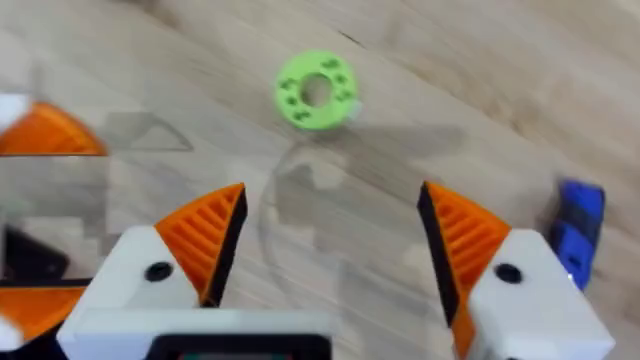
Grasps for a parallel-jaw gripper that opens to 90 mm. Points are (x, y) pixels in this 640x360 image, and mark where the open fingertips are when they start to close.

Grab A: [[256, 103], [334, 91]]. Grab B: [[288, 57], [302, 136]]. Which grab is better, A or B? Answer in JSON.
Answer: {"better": "B", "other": "finger_hits_object"}

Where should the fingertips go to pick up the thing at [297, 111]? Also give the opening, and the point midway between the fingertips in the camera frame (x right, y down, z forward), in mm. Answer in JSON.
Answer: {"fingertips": [[269, 96], [314, 93]], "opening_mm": 52, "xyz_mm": [-37, -91, 416]}

